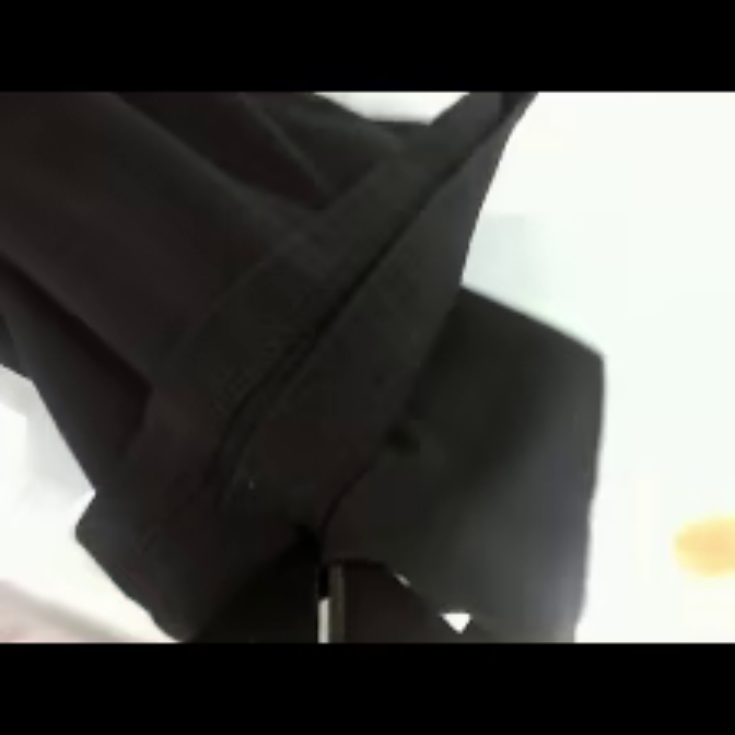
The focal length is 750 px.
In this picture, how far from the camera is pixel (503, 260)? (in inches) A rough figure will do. 13 inches.
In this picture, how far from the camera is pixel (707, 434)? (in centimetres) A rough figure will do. 35 centimetres.
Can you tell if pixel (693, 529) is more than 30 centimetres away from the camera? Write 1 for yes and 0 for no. 1
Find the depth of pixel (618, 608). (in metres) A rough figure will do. 0.40 metres.
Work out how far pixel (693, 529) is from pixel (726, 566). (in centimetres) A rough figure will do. 3 centimetres.
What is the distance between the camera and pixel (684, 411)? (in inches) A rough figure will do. 14 inches.
